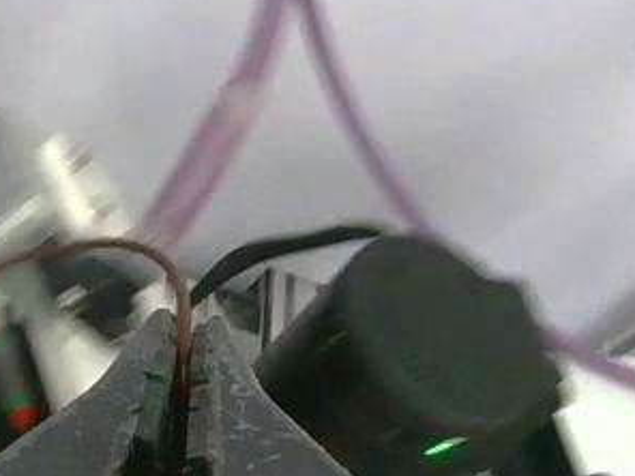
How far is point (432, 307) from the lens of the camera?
244 mm

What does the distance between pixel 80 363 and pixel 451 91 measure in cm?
45.9

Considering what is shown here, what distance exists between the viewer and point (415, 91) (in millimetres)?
627

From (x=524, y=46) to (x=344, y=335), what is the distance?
16.47 inches

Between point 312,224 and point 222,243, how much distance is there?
0.075 meters

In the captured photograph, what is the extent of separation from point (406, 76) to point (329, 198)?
0.125m

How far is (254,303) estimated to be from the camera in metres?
0.756

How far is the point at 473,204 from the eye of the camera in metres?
0.710

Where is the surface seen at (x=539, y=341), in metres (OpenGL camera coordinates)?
(0.058, -0.028, -0.255)

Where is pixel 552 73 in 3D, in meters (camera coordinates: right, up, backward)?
(0.151, 0.107, -0.618)

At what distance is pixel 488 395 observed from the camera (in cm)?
23.5

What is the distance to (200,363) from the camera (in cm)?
11.5

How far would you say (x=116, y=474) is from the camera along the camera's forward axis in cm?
8.0

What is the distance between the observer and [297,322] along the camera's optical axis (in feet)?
0.831

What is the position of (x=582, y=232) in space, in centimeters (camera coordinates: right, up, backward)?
(20.2, 0.5, -73.7)

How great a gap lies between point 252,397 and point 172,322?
3.2 centimetres

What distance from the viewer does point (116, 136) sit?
0.649 m
